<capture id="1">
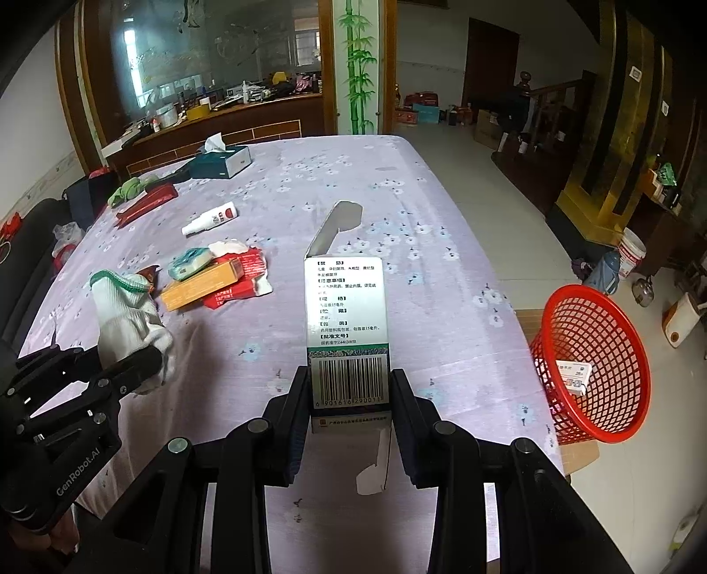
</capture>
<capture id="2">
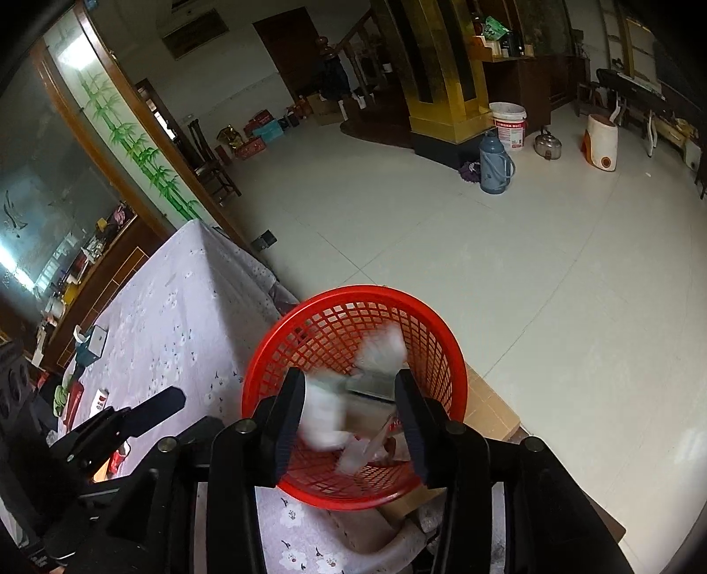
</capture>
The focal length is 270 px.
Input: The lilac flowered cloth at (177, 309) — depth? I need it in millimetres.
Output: 441 millimeters
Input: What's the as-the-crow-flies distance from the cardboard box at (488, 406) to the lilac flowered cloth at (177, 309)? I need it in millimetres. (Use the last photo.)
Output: 548 millimeters
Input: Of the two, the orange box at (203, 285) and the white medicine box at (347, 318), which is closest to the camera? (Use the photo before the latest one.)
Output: the white medicine box
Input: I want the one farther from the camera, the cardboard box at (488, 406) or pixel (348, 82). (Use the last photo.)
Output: pixel (348, 82)
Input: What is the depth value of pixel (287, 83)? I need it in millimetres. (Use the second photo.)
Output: 3306 millimeters
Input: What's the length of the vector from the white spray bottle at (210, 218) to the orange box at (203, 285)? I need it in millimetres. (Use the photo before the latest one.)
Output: 175 millimeters
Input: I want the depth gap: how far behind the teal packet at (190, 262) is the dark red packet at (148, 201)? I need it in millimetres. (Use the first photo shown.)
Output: 195 millimeters
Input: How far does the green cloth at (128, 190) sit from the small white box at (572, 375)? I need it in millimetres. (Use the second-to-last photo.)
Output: 1054 millimeters
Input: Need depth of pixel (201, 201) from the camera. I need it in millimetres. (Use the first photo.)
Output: 474 millimeters
